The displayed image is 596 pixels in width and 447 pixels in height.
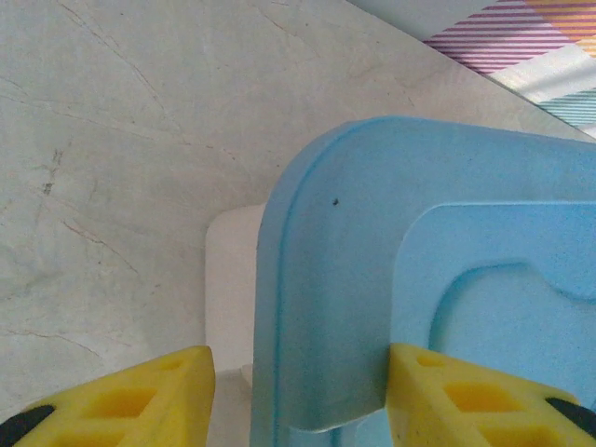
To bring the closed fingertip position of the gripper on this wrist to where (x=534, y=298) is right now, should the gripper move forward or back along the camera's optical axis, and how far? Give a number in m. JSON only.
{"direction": "forward", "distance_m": 0.043}

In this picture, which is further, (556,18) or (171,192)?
(556,18)

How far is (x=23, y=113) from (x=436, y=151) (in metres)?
0.21

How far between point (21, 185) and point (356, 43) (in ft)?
0.83

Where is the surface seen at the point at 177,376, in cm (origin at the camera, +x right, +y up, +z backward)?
(-2.3, -3.0, -7.2)

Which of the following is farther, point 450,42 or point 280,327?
point 450,42

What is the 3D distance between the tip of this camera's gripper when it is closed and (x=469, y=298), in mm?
63

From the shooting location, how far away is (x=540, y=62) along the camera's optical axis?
33.6 cm

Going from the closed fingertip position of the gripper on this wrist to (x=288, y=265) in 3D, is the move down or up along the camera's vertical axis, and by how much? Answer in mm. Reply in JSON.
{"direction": "up", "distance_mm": 26}

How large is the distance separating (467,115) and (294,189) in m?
0.34

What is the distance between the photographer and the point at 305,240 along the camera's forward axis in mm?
79

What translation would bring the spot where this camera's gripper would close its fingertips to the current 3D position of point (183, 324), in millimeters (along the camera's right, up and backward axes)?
(-73, -31, -149)

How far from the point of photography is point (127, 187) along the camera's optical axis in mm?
221

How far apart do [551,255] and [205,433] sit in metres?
0.14

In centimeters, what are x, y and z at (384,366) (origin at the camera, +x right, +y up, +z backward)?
(2.2, -3.4, -8.7)

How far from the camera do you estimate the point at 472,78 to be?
0.36 metres

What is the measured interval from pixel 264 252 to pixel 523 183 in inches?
3.24

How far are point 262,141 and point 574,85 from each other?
329mm

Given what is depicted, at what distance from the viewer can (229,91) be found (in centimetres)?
24.7

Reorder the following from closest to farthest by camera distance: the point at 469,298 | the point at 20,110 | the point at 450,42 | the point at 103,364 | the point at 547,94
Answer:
the point at 469,298, the point at 20,110, the point at 103,364, the point at 450,42, the point at 547,94

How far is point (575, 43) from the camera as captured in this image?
0.30 m

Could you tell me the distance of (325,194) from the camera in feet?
0.26

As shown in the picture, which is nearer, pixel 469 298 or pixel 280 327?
pixel 280 327

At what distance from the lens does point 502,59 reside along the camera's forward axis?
339mm

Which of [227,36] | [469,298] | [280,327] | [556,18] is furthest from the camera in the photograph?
[556,18]

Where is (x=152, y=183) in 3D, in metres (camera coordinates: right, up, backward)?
(-0.088, 0.026, -0.228)

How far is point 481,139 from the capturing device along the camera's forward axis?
101mm
